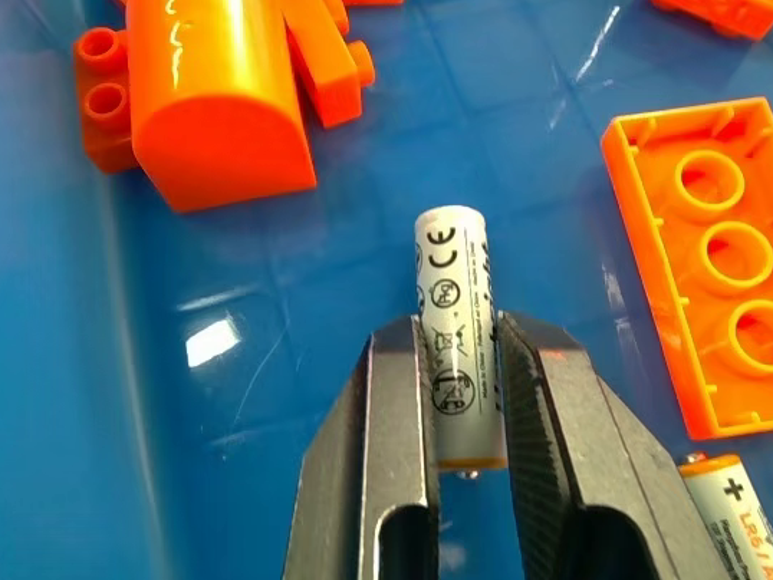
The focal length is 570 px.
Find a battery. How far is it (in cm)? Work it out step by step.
Location: (457, 310)
Endpoints: (448, 205), (469, 470)
Size in pixels = √((469 - 448)² + (470 - 205)²) = 266 px
Actual size ≈ 4.8 cm
Depth = focal length × actual size / size in pixels = 570 × 4.8 / 266 = 10.3 cm
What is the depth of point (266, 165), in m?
0.12
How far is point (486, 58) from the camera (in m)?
0.14
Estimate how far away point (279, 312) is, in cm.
11.8
